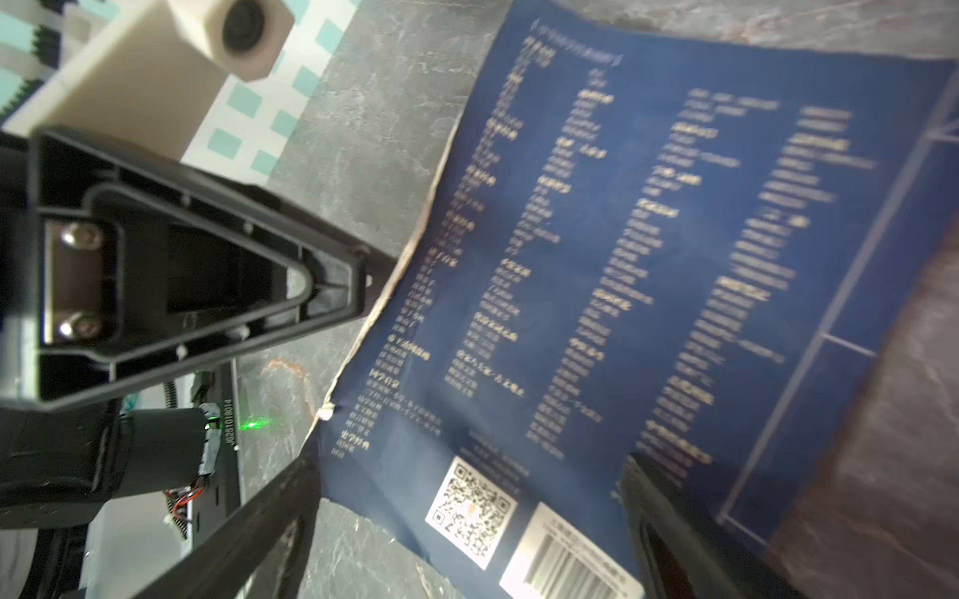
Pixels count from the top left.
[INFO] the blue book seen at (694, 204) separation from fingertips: 109 mm
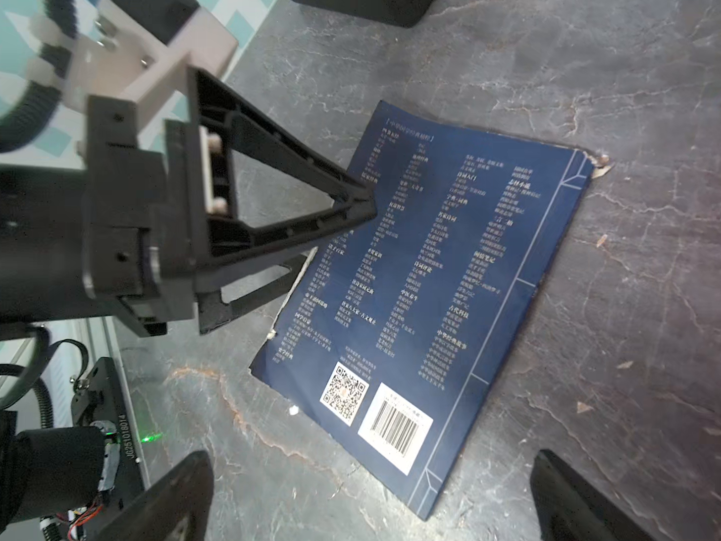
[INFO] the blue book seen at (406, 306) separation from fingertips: 114 mm
